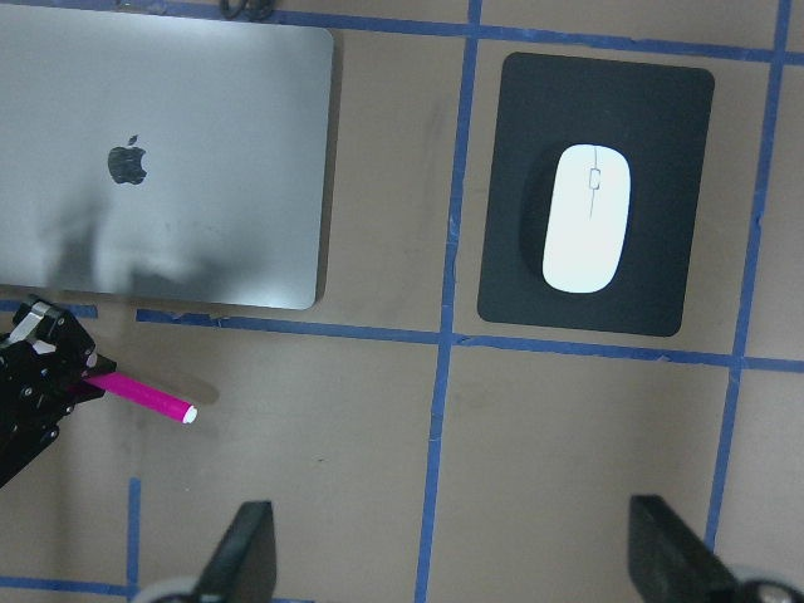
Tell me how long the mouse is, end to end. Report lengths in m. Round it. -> 0.11m
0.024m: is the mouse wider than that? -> yes
